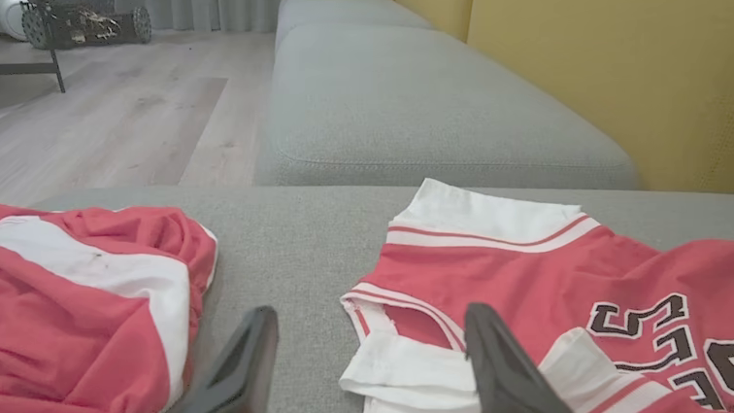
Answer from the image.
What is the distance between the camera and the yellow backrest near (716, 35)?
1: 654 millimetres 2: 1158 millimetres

1: 654 millimetres

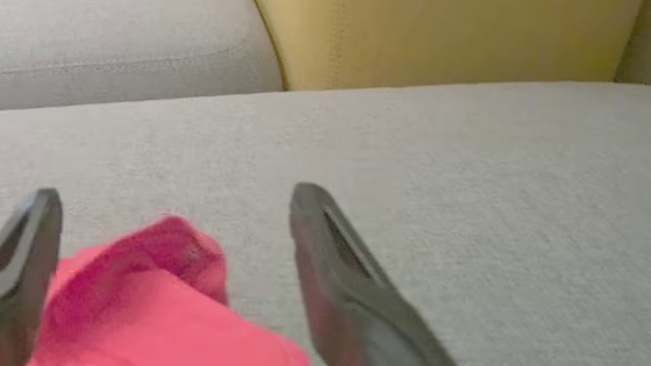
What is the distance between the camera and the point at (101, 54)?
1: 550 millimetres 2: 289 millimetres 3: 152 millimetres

1: 550 millimetres

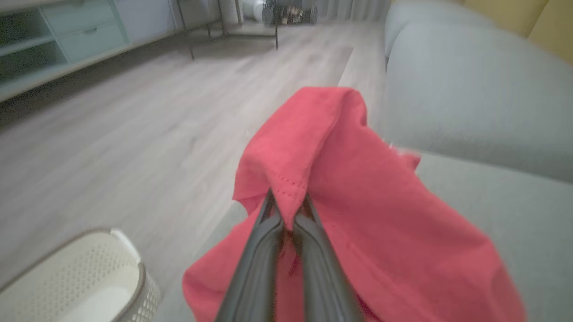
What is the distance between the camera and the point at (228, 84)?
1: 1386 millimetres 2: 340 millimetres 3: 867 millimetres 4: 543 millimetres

1: 1386 millimetres

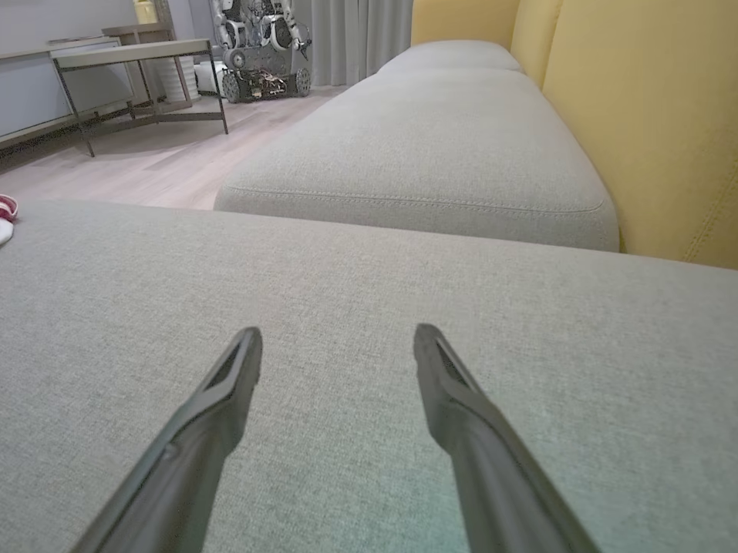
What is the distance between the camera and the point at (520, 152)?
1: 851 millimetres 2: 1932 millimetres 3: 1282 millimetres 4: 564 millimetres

4: 564 millimetres

